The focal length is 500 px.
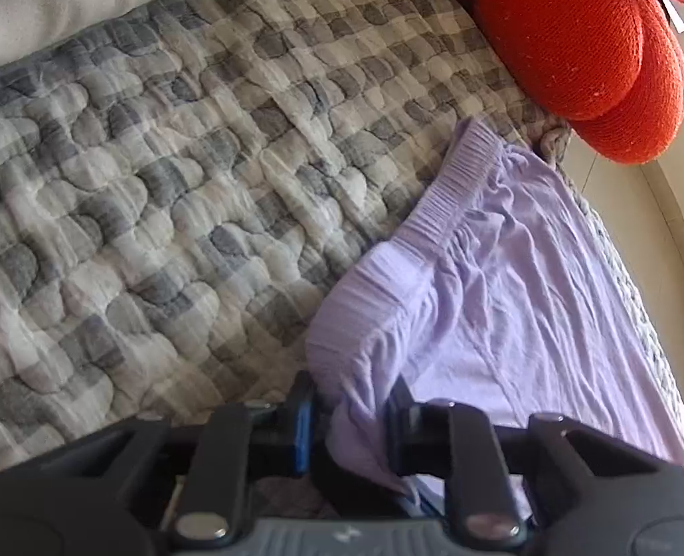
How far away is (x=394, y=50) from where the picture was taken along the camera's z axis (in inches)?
11.01

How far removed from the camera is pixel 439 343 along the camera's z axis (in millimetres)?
199

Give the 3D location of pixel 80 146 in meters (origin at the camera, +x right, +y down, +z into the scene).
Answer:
(-0.094, -0.046, 0.156)

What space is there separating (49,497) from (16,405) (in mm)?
80

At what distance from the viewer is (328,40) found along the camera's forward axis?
0.250 m

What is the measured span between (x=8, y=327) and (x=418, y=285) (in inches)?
5.85

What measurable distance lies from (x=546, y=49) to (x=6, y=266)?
347 mm

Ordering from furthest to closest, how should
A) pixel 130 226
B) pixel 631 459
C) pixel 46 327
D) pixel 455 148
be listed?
pixel 455 148 > pixel 130 226 > pixel 46 327 > pixel 631 459

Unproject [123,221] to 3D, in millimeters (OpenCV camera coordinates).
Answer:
(-75, -19, 158)

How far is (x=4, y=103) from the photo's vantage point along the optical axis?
0.467 ft

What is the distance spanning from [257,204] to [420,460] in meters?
0.125

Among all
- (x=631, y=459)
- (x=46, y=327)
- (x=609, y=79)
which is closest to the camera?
(x=631, y=459)

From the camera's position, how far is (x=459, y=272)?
0.230 m

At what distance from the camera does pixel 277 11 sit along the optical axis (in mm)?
223

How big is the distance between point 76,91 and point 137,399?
4.58 inches

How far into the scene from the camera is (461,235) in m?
0.241

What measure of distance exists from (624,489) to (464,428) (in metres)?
0.037

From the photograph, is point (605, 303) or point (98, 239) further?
point (605, 303)

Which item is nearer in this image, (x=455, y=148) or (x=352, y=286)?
(x=352, y=286)

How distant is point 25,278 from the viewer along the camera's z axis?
134 mm

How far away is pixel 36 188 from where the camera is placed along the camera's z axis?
0.144 meters

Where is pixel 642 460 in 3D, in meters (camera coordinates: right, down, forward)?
(0.054, 0.033, 0.073)

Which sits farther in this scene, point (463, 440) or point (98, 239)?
point (98, 239)
